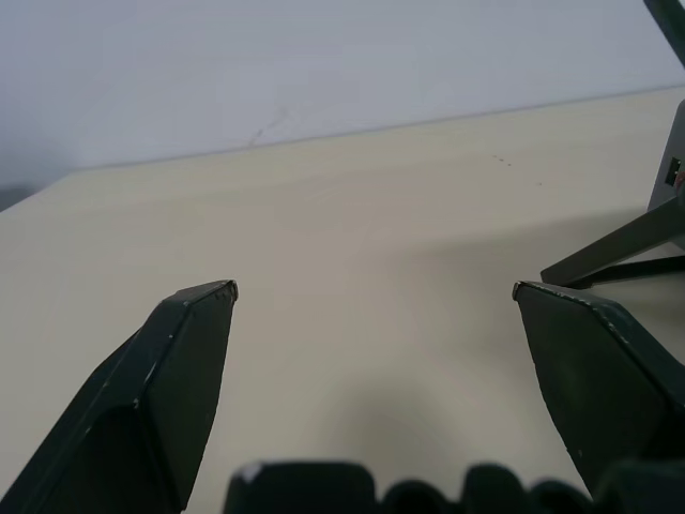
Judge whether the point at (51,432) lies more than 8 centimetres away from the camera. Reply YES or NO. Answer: NO
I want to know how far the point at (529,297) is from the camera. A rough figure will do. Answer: 10 centimetres, roughly.
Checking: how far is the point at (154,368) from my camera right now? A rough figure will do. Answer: 6 centimetres from the camera.
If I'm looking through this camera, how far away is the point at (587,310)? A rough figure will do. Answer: Its depth is about 7 centimetres.
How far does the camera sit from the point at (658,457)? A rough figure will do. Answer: 6 centimetres from the camera.
